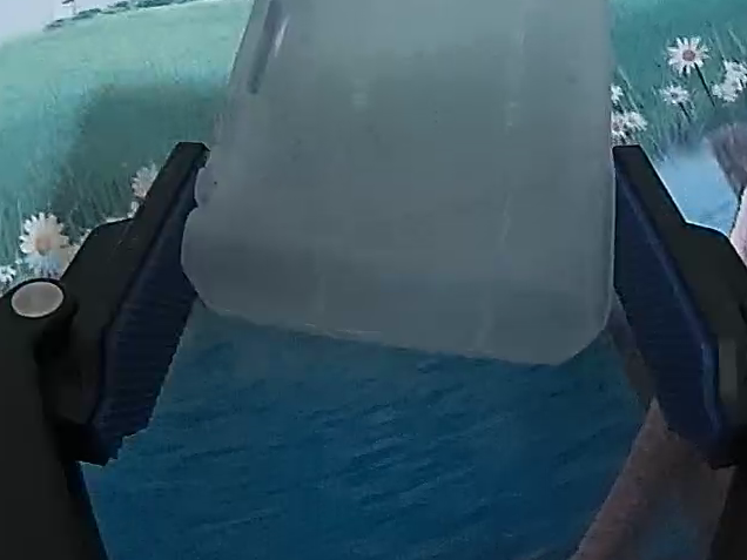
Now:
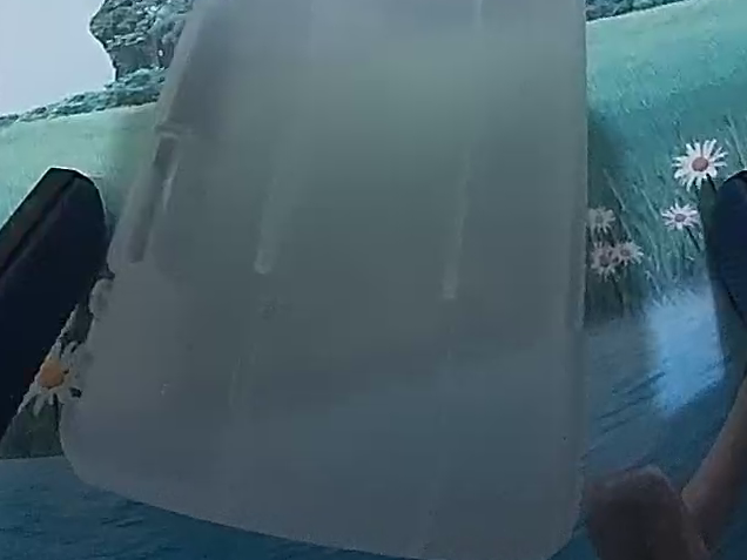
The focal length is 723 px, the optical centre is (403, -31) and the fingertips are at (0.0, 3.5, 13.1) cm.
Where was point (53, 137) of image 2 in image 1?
[135, 28]
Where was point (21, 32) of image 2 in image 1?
out of view
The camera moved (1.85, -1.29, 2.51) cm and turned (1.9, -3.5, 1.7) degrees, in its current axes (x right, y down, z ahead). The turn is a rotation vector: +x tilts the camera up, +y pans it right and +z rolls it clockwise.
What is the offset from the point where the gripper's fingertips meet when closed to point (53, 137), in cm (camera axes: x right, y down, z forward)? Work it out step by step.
Match in image 1: (135, 28)
Lens distortion: too large to triangulate
Depth ≈ 12.0 cm
Right of the camera ≈ -6.5 cm
Down from the camera ≈ 3.1 cm
Offset = (right, down, depth) − fingertips = (-6.5, 3.1, 12.0) − (0.0, 3.5, 13.1) = (-6.5, -0.4, -1.1) cm
If I closed now, would that point be between the fingertips? no
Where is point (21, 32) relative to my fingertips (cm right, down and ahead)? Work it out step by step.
Match in image 1: out of view, so can't triangulate
Depth ≈ 13.5 cm
Right of the camera ≈ -8.0 cm
Down from the camera ≈ 1.3 cm
Offset = (right, down, depth) − fingertips = (-8.0, 1.3, 13.5) − (0.0, 3.5, 13.1) = (-8.0, -2.2, 0.4) cm
If I closed now, would that point be between the fingertips? no
